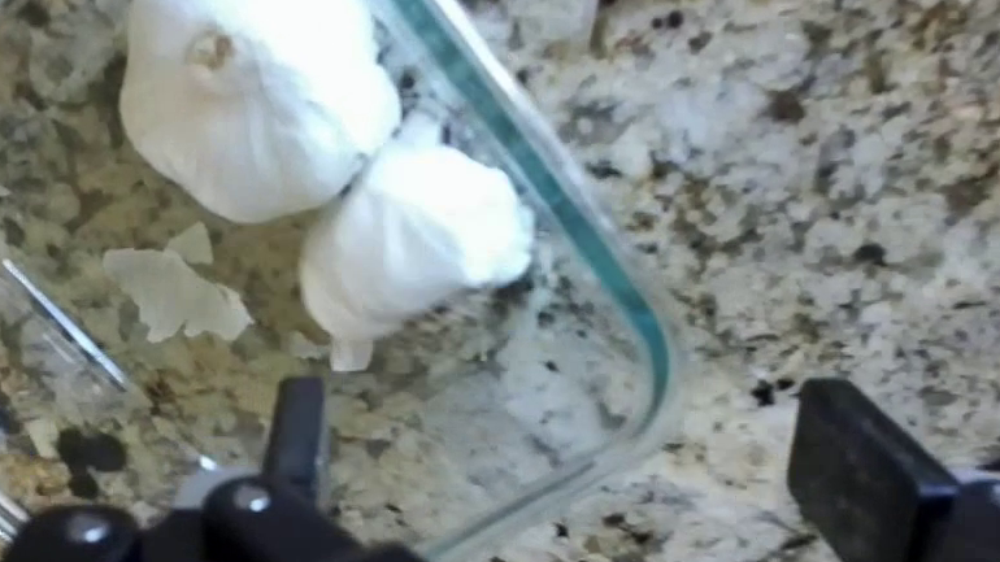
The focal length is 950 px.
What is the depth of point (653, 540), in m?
0.29
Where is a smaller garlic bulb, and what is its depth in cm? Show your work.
Pixel: (416, 236)
Opposite edges: (301, 290), (505, 173)
Span in the image = sqrt((505 - 301)**2 + (290 - 173)**2) = 235 px
Actual span ~ 5.6 cm
Distance from the camera = focal length * actual span / span in the image = 950 * 5.6 / 235 = 22.6 cm
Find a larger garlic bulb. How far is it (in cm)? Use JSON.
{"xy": [260, 82], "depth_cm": 19.5}
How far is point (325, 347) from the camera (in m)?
0.27
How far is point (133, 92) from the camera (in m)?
0.21
